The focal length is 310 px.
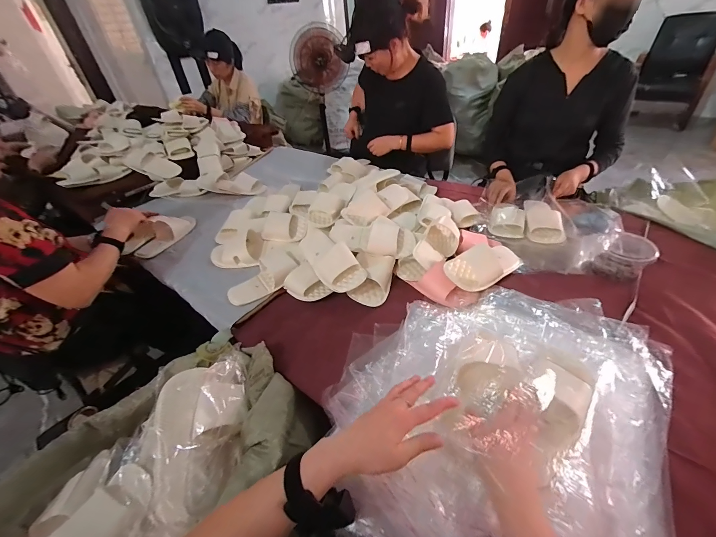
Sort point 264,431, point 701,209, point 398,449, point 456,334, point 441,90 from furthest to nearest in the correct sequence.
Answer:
point 441,90, point 701,209, point 456,334, point 264,431, point 398,449

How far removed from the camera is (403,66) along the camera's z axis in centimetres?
132.2

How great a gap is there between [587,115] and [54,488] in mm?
1729

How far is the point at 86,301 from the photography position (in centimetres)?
81.3

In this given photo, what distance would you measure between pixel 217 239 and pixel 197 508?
0.77 m

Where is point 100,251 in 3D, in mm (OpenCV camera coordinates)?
(-646, -44, 791)

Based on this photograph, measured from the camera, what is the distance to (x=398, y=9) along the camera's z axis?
45.37 inches

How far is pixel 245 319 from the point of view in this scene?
0.80 metres

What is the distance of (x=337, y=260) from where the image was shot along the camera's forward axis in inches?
31.21

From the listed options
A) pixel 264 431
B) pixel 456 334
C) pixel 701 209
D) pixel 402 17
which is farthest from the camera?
pixel 402 17

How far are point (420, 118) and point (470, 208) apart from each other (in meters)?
0.59

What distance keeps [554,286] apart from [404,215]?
458 mm

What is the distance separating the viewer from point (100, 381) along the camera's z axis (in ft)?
3.23

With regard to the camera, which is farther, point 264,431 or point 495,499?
point 264,431

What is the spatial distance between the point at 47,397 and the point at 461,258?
5.982ft

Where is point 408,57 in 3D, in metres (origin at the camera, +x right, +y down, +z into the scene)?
(0.210, -0.880, 1.311)

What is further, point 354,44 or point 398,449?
point 354,44

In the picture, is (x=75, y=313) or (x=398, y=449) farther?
(x=75, y=313)

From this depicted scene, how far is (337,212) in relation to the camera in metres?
0.97

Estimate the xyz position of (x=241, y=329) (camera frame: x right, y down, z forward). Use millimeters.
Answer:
(-283, 149, 763)

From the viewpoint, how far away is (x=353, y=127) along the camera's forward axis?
5.406 ft

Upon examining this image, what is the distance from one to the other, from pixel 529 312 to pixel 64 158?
1.92 m

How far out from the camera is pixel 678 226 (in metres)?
0.98
